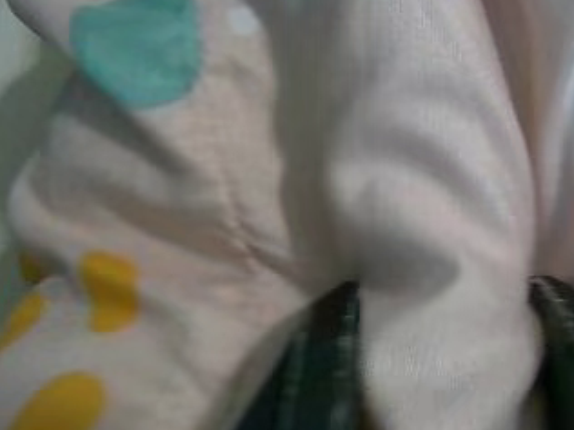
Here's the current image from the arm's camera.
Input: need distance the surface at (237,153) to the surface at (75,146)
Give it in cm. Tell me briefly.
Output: The distance is about 2.7 centimetres.
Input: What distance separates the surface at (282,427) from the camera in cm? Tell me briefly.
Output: The depth is 7.7 centimetres.
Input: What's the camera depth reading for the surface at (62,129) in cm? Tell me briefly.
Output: The camera is 12.7 centimetres from the surface at (62,129).
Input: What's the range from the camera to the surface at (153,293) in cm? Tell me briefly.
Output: About 11.5 centimetres.
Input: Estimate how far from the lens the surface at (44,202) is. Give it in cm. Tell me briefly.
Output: Roughly 12.7 centimetres from the viewpoint.
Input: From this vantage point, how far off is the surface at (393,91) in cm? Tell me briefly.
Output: It's about 9.8 centimetres away.
